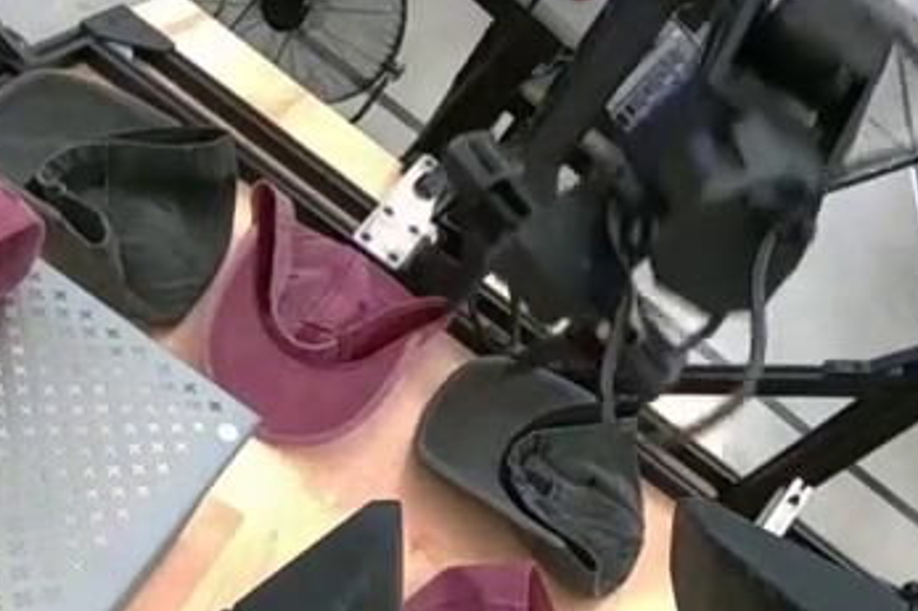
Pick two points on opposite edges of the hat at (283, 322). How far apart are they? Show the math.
Physical size ≈ 15.0 cm
Edges: (224, 283), (386, 390)
Size in pixels = √((386 − 224)² + (390 − 283)²) = 194 px
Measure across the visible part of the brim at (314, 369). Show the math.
Physical size ≈ 14.2 cm
Edges: (215, 307), (374, 406)
Size in pixels = √((374 − 215)² + (406 − 307)²) = 187 px
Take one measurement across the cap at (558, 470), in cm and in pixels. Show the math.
Physical size ≈ 21.3 cm
Edges: (450, 376), (641, 543)
Size in pixels = √((641 − 450)² + (543 − 376)²) = 254 px
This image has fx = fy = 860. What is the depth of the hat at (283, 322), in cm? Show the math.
Distance = focal length × physical size ÷ size in pixels = 860 × 15.0 ÷ 194 = 66.5 cm
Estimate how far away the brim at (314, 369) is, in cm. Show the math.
Distance = focal length × physical size ÷ size in pixels = 860 × 14.2 ÷ 187 = 65.3 cm
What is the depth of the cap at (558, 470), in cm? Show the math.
Distance = focal length × physical size ÷ size in pixels = 860 × 21.3 ÷ 254 = 72.1 cm
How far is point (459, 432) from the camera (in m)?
0.70
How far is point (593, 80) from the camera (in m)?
0.64
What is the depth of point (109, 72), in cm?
73.8
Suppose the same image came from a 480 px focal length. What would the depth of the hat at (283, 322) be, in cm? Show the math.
Distance = focal length × physical size ÷ size in pixels = 480 × 15.0 ÷ 194 = 37.1 cm
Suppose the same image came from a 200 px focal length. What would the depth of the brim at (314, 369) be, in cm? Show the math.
Distance = focal length × physical size ÷ size in pixels = 200 × 14.2 ÷ 187 = 15.2 cm
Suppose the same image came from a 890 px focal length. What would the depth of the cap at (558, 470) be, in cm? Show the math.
Distance = focal length × physical size ÷ size in pixels = 890 × 21.3 ÷ 254 = 74.6 cm
